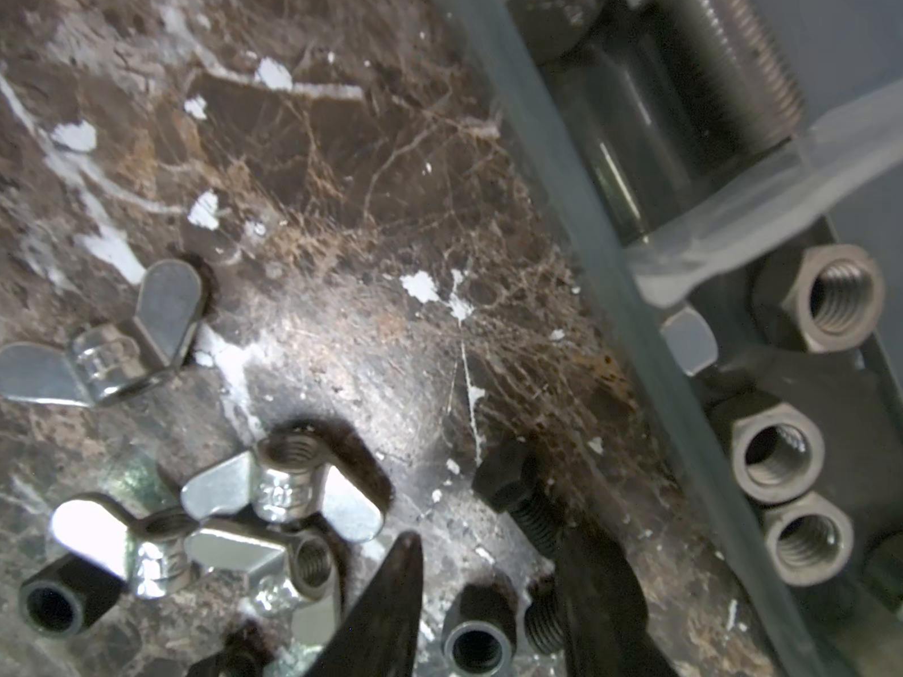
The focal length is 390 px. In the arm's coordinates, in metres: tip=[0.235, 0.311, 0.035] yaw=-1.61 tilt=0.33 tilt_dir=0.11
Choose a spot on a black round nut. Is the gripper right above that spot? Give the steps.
Black round nut: pixel (477, 639)
Where the gripper would land: (490, 495)
Offset right in the picture ≈ -0.004 m
Offset up in the picture ≈ -0.042 m
Picture right, in the arm's axes = (cos(yaw), sin(yaw)) = (cos(-1.61), sin(-1.61)) = (-0.039, -0.999)
Picture up, in the arm's axes = (-sin(yaw), cos(yaw)) = (0.999, -0.039)
Move = offset right · picture right + offset up · picture up = -0.004 · (-0.039, -0.999) + (-0.042) · (0.999, -0.039) = (-0.042, 0.006) m
Target = tip + move = (0.235, 0.311) + (-0.042, 0.006) = (0.193, 0.317) m
Length of the move = √((-0.042)² + 0.006²) = 0.042 m
Lined up (within 0.02 m)? 0.042 ≥ 0.02, so no
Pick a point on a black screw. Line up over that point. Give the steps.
Black screw: pixel (520, 502)
Where the gripper would land: (490, 495)
Offset right in the picture ≈ 0.009 m
Offset up in the picture ≈ 0.005 m
Picture right, in the arm's axes = (cos(yaw), sin(yaw)) = (cos(-1.61), sin(-1.61)) = (-0.039, -0.999)
Picture up, in the arm's axes = (-sin(yaw), cos(yaw)) = (0.999, -0.039)
Move = offset right · picture right + offset up · picture up = 0.009 · (-0.039, -0.999) + 0.005 · (0.999, -0.039) = (0.005, -0.009) m
Target = tip + move = (0.235, 0.311) + (0.005, -0.009) = (0.240, 0.302) m
Length of the move = √(0.005² + (-0.009)²) = 0.010 m
Lined up already (within 0.02 m)? 0.010 < 0.02, so yes
